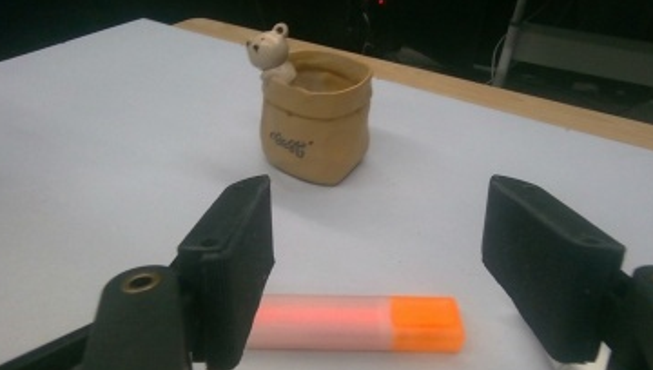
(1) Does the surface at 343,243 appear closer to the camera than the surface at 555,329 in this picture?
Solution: No
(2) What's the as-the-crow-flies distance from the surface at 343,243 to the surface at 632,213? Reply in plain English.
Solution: Roughly 20.9 cm.
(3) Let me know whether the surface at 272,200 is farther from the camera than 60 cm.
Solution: No
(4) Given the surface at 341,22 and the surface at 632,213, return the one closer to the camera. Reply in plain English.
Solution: That's the surface at 632,213.
